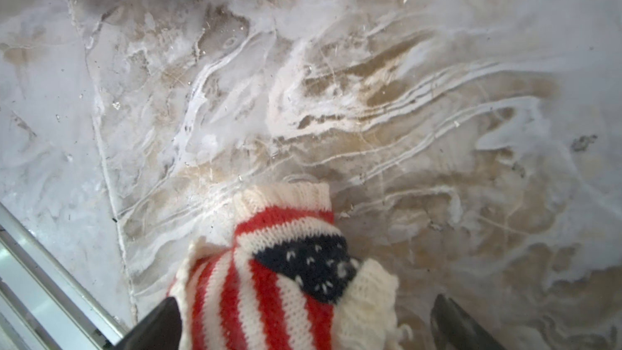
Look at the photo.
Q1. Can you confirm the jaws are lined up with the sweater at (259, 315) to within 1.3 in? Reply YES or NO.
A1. YES

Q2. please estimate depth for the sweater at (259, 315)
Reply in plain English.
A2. Looking through the camera, the sweater at (259, 315) is about 3.8 in away.

